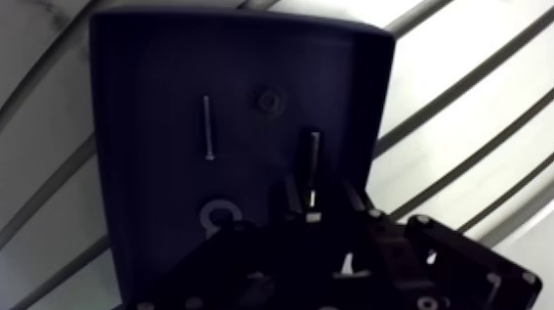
Distance of the tray near [150, 113] from the lens?
1) 0.44 m
2) 0.28 m
3) 0.17 m
3) 0.17 m

Find the depth of the spot at pixel [351, 102].
1) 1.79 m
2) 0.83 m
3) 0.39 m
4) 0.18 m
4) 0.18 m

which of the spot at pixel [179, 170] and the spot at pixel [553, 213] does the camera see from farther away
1) the spot at pixel [179, 170]
2) the spot at pixel [553, 213]
2) the spot at pixel [553, 213]

